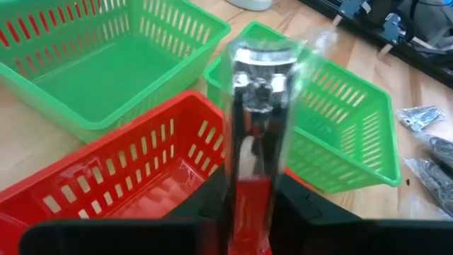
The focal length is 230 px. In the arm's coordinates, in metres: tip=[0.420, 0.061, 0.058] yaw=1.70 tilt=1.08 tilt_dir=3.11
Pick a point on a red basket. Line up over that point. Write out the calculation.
Red basket: at (131, 176)
Where the gripper would land: (215, 217)
Error right in the picture ≈ -0.058 m
Error up in the picture ≈ 0.012 m
Picture right, in the arm's axes = (cos(yaw), sin(yaw)) = (cos(1.70), sin(1.70)) = (-0.129, 0.992)
Picture up, in the arm's axes = (-sin(yaw), cos(yaw)) = (-0.992, -0.129)
Move = error right · picture right + error up · picture up = -0.058 · (-0.129, 0.992) + 0.012 · (-0.992, -0.129) = (-0.004, -0.059) m
New position = tip + move = (0.420, 0.061) + (-0.004, -0.059) = (0.416, 0.002) m
Length of the move = √((-0.004)² + (-0.059)²) = 0.059 m
Lined up already (within 0.02 m)? 0.059 ≥ 0.02, so no
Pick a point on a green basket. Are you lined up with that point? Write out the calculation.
Green basket: at (343, 158)
Where the gripper would land: (215, 217)
Error right in the picture ≈ 0.081 m
Error up in the picture ≈ 0.034 m
Picture right, in the arm's axes = (cos(yaw), sin(yaw)) = (cos(1.70), sin(1.70)) = (-0.129, 0.992)
Picture up, in the arm's axes = (-sin(yaw), cos(yaw)) = (-0.992, -0.129)
Move = error right · picture right + error up · picture up = 0.081 · (-0.129, 0.992) + 0.034 · (-0.992, -0.129) = (-0.044, 0.076) m
New position = tip + move = (0.420, 0.061) + (-0.044, 0.076) = (0.376, 0.137) m
Length of the move = √((-0.044)² + 0.076²) = 0.088 m
Lined up (within 0.02 m)? 0.088 ≥ 0.02, so no
